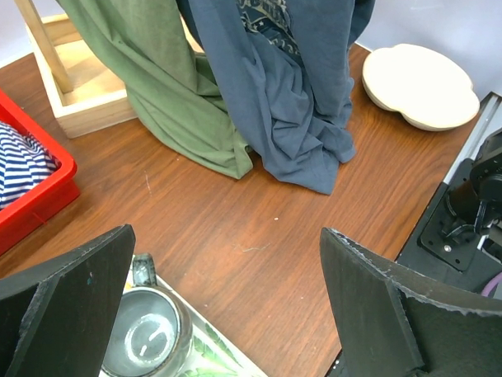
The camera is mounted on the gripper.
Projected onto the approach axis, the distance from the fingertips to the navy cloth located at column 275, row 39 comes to 0.342 m.
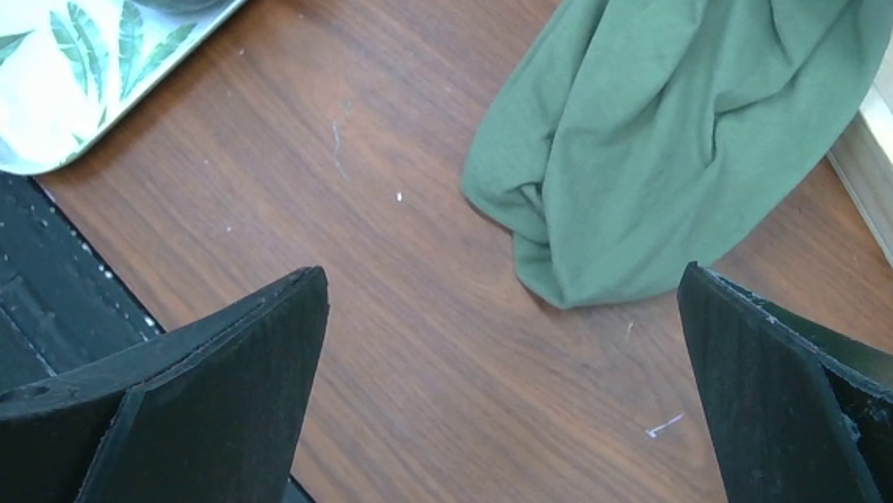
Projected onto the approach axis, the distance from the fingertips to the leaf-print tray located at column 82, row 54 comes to 0.263 m.
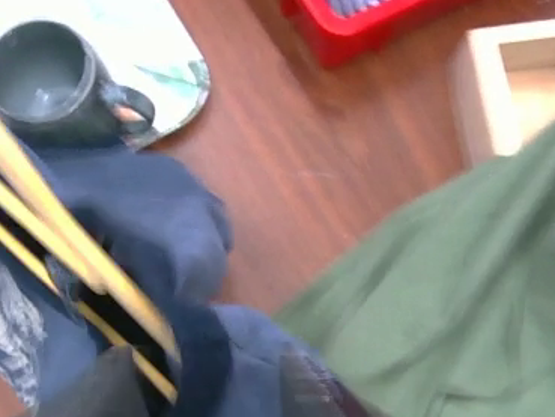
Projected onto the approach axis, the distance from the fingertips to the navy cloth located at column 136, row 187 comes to 0.229 m.
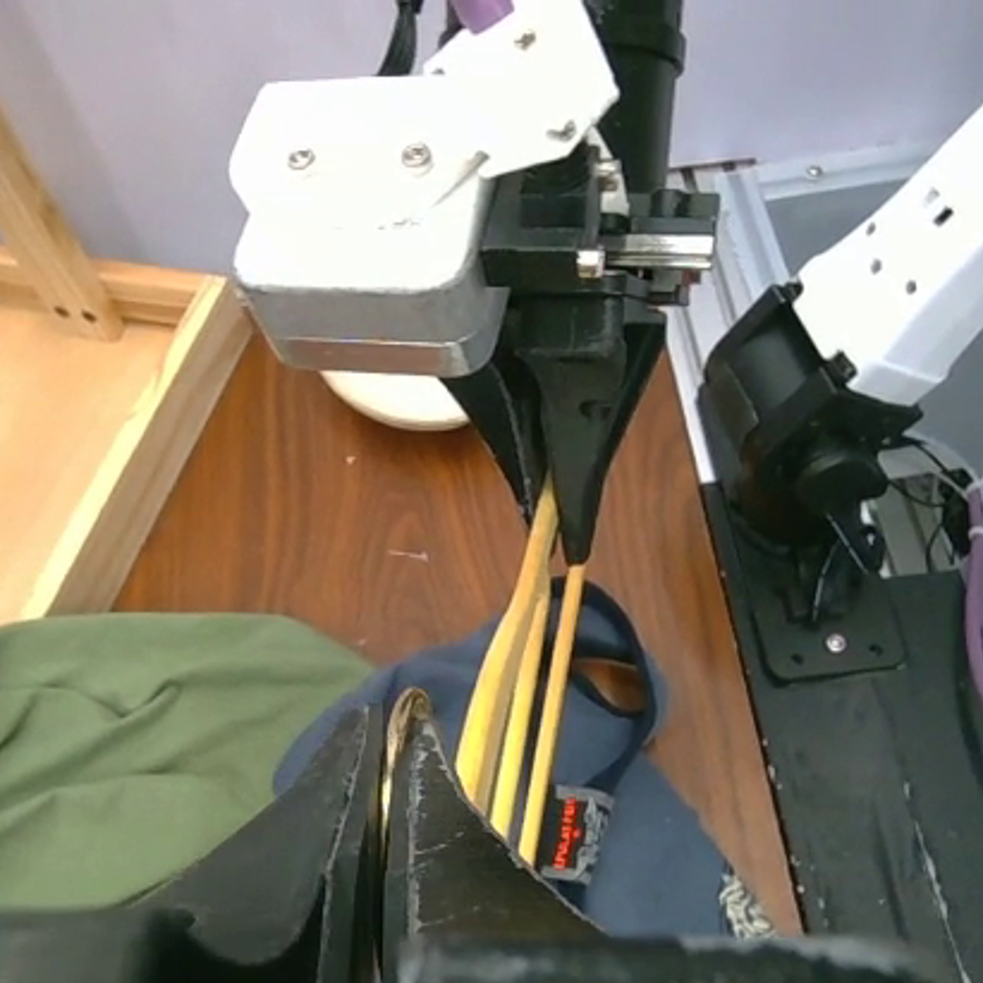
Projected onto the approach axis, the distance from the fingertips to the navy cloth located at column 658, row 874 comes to 0.091 m.
